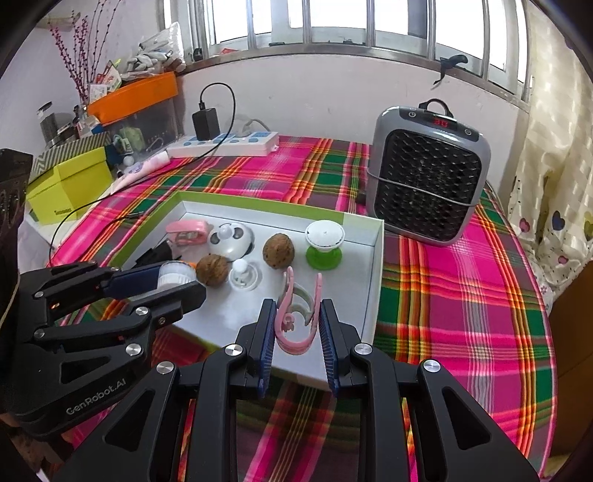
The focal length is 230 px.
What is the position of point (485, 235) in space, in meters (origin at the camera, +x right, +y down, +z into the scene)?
(0.258, -0.018, 0.229)

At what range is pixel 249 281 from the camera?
18.4cm

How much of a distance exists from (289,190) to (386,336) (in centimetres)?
21.4

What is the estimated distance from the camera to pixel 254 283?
185 mm

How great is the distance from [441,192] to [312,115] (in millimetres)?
407

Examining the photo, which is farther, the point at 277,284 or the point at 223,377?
the point at 277,284

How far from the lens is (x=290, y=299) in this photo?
0.118m

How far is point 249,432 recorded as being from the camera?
0.365 ft

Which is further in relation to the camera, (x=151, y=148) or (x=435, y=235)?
(x=151, y=148)

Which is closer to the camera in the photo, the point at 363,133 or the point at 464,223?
the point at 464,223

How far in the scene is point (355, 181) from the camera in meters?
0.315

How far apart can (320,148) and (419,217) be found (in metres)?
0.271

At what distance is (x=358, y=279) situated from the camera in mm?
192

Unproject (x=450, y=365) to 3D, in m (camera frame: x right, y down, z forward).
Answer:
(0.121, 0.091, 0.130)

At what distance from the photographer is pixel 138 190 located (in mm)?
340

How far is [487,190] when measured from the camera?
0.314 metres

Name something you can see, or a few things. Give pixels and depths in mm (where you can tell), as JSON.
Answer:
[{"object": "plaid cloth", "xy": [463, 296], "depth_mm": 171}, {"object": "pink clip", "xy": [296, 315]}, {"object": "grey heater", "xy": [426, 178], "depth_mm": 172}]

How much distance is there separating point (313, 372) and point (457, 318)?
0.135 metres
